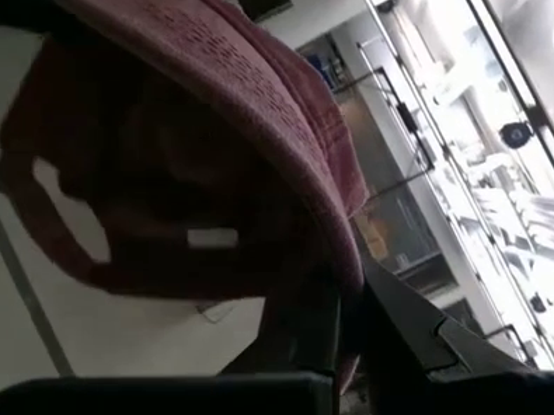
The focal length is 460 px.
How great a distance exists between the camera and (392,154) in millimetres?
3991

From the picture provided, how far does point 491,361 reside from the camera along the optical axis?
2.32 inches

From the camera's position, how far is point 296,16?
13.297ft

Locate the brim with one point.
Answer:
(258, 101)

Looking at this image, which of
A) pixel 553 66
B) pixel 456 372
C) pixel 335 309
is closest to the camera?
pixel 456 372

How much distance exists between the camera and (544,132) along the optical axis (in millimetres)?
2152

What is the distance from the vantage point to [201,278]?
0.14 meters

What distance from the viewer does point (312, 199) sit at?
0.292 ft

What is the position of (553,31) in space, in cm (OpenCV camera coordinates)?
(153.5, -97.8, 239.2)

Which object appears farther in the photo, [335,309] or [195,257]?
[195,257]

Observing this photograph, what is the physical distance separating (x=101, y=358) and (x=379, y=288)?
88.31 inches

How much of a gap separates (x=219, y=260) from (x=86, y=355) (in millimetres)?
2117

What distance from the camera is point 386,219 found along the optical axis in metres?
4.04

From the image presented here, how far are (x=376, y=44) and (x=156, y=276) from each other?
4.28 meters

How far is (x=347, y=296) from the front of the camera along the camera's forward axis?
0.291 feet

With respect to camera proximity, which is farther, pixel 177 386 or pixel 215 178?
pixel 215 178

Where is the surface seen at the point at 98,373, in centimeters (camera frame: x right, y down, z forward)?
(-76.2, 71.4, 201.7)

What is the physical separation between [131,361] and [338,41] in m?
3.19
